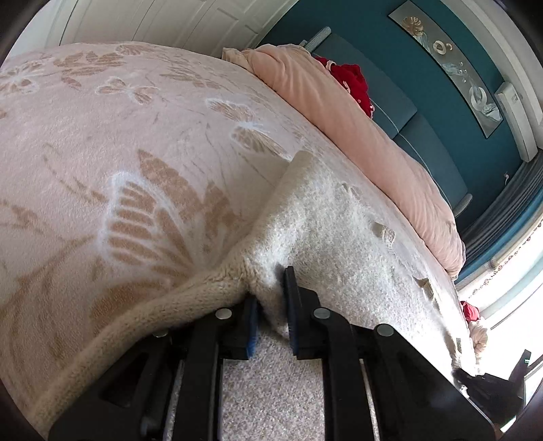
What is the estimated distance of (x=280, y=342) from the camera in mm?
92

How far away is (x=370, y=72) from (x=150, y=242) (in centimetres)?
168.8

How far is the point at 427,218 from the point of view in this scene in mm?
761

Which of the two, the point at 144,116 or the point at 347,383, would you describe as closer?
the point at 347,383

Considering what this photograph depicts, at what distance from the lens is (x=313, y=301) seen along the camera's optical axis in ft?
0.282

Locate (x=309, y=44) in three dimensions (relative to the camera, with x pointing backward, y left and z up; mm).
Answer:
(-1093, -271, 1276)

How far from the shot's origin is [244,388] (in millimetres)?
67

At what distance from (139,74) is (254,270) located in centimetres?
23.3

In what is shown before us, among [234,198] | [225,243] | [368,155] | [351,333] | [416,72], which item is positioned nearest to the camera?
[351,333]

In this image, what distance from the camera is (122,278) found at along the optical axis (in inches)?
2.44

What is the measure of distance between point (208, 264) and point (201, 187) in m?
0.050

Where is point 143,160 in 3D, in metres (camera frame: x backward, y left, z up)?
(-0.100, 0.074, 0.034)

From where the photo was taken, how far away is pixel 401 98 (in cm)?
114.8

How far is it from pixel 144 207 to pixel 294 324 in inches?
3.28

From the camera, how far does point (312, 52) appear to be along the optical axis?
1118 mm

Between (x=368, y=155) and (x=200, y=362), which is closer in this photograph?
(x=200, y=362)

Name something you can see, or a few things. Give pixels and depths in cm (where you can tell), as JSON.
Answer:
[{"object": "cream knit sweater", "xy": [339, 237]}, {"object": "rolled pink duvet", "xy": [356, 119], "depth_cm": 58.7}, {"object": "pink floral blanket", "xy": [119, 136], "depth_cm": 9.6}]

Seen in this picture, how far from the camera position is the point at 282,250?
127mm
